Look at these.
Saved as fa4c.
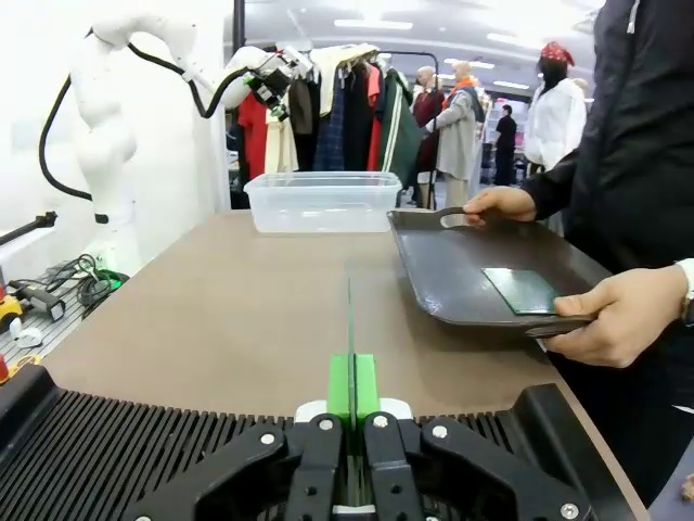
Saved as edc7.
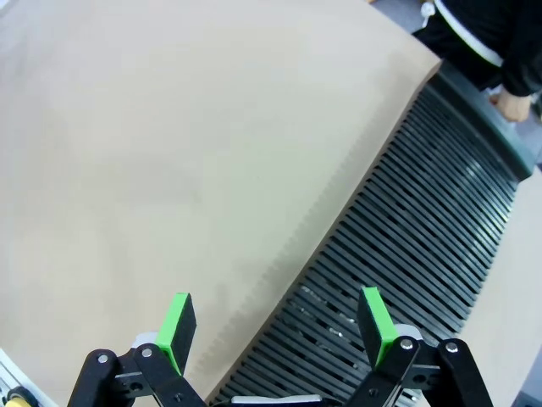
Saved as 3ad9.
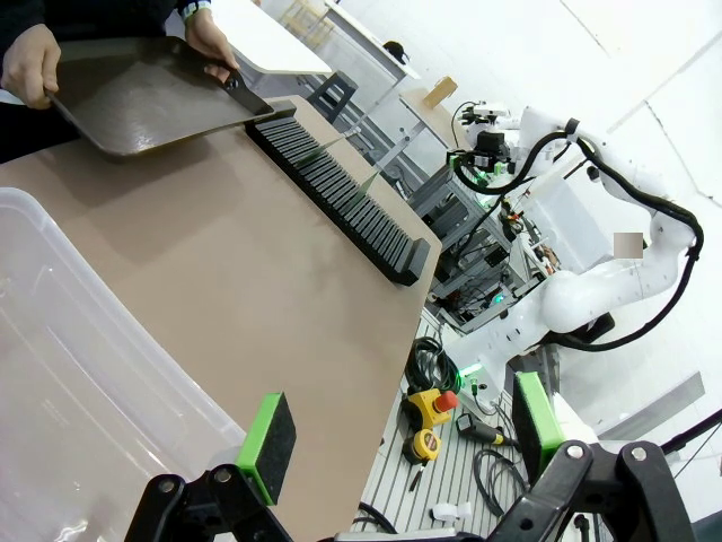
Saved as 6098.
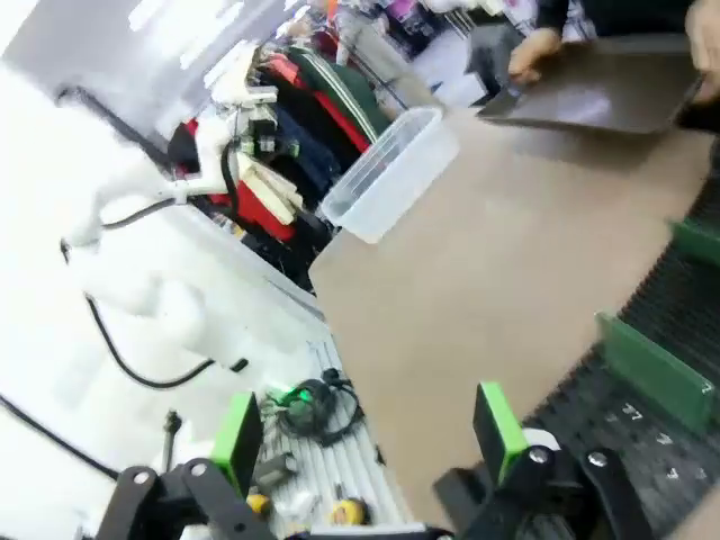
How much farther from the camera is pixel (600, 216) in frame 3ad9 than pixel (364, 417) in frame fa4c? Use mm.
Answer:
3386 mm
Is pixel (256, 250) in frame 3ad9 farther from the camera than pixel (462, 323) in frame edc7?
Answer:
yes
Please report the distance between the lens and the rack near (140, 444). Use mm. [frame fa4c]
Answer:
247 mm
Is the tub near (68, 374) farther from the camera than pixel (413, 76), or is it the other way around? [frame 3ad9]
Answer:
pixel (413, 76)
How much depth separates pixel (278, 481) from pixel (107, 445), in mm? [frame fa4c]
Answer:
145 mm
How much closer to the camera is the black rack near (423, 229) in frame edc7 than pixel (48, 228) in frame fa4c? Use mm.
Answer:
857 mm
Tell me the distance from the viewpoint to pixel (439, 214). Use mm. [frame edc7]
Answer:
258 mm
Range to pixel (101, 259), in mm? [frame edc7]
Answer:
232 mm
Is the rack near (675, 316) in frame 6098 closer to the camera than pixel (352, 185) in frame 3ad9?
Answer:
yes
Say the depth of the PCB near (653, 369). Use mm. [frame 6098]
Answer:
237 mm
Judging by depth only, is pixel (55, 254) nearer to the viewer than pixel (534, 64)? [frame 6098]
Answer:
no
